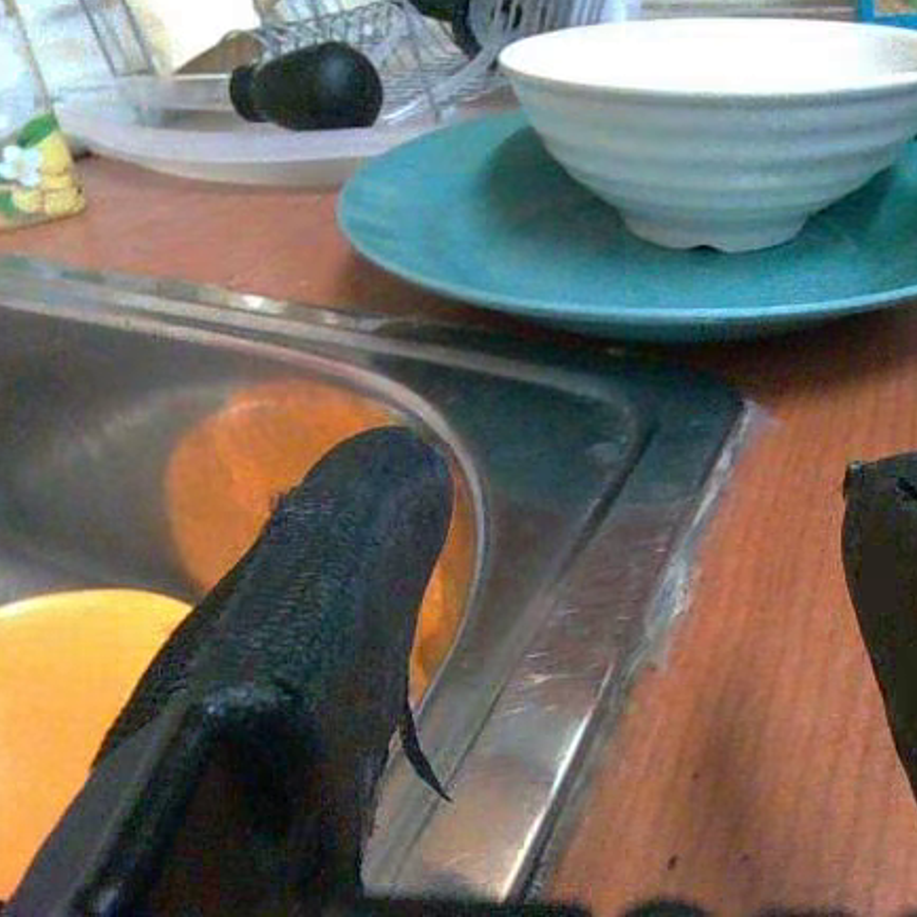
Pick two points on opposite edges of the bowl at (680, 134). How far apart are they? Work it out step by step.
True span ≈ 12.1 cm
Endpoints: (539, 134), (915, 134)
Span in pixels = 915 - 539 = 376 px
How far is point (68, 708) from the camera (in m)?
0.32
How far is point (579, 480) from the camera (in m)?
0.21
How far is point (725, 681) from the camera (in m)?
0.16
